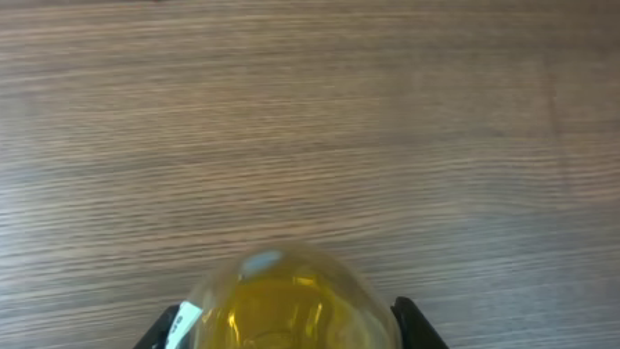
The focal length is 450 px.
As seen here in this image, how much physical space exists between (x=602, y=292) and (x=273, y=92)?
233 millimetres

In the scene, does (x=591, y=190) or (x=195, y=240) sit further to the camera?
(x=591, y=190)

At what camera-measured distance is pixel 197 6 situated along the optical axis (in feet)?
0.88

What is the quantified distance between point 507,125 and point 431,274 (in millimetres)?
108

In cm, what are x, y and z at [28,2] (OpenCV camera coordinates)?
(-16.2, -9.9, 24.9)

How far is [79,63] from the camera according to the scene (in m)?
0.25

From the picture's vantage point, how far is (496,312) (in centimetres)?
26.3

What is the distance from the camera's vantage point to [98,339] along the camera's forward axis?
0.22 meters

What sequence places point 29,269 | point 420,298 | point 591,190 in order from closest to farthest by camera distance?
point 29,269, point 420,298, point 591,190

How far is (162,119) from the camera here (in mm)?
250

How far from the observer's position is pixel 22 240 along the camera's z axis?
0.734 ft

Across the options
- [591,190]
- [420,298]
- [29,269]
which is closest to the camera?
[29,269]

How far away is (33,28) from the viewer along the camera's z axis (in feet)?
0.81

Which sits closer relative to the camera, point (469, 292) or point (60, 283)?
point (60, 283)

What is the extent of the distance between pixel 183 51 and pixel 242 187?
0.09 m

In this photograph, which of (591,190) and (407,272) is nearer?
(407,272)

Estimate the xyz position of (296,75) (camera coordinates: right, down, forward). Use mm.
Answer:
(-8, -59, 270)

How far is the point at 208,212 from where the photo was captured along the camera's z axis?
0.800 ft

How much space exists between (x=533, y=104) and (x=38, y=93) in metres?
0.30

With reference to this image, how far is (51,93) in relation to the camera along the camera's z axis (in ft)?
0.79

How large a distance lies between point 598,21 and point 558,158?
0.11 metres

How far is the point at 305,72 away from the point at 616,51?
22.1 cm

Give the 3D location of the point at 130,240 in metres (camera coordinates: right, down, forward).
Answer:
(-0.095, 0.035, 0.234)
